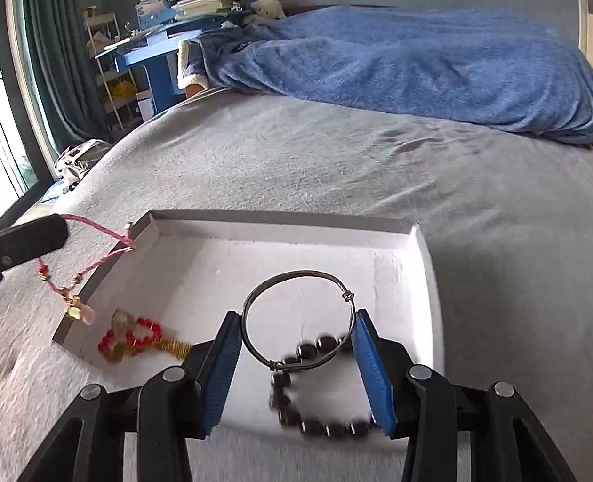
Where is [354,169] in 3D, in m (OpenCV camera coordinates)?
(0.083, -0.103, 0.404)

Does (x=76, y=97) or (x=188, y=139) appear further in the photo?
(x=76, y=97)

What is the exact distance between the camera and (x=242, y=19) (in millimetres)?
1166

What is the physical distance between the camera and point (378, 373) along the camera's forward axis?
8.2 cm

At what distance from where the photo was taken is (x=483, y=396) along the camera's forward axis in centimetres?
6.5

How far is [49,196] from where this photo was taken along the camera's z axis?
4.185 ft

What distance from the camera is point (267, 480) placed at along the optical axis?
0.131 m

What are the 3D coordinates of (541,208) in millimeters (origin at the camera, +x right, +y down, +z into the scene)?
(365, -51, 314)

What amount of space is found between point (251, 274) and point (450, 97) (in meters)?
0.701

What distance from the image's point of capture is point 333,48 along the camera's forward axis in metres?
0.733

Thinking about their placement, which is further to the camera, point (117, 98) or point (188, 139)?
point (117, 98)

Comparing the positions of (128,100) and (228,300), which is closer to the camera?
(228,300)

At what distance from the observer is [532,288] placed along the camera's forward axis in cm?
21.7

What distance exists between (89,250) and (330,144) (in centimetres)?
41.3

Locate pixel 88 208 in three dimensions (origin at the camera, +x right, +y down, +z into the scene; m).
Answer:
(-0.345, -0.056, 0.389)

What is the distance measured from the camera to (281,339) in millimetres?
211

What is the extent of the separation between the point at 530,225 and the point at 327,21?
96.7 centimetres

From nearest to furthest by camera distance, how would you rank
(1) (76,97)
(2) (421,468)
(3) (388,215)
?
(2) (421,468) → (3) (388,215) → (1) (76,97)

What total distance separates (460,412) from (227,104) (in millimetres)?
861

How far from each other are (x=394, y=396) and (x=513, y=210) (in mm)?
377

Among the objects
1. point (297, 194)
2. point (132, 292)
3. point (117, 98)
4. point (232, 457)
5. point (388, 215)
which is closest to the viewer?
point (232, 457)

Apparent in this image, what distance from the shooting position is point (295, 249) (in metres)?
0.283
